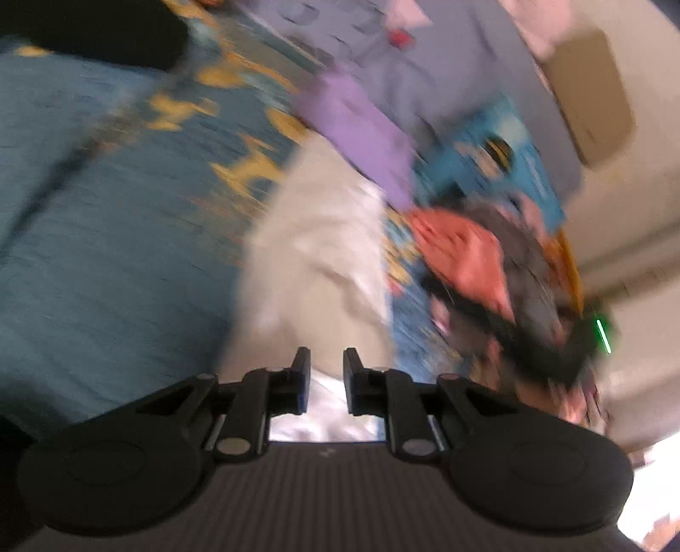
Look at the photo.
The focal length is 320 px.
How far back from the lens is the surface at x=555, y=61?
49.8 cm.
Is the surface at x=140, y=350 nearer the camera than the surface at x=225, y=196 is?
Yes.
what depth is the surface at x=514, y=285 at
62.2 cm.
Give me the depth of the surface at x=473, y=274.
55.3 cm.
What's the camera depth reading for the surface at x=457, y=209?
61.9 cm.
